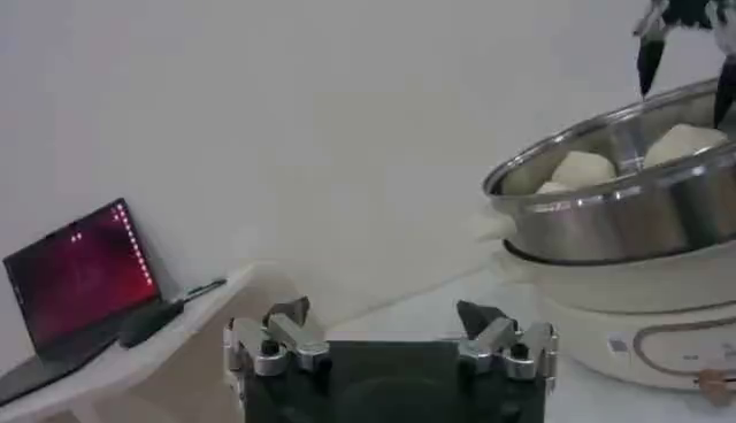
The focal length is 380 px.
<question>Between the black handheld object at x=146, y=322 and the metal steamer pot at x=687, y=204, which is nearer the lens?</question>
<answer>The metal steamer pot.</answer>
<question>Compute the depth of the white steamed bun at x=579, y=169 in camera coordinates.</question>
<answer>0.475 m.</answer>
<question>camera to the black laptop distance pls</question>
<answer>0.864 m.</answer>
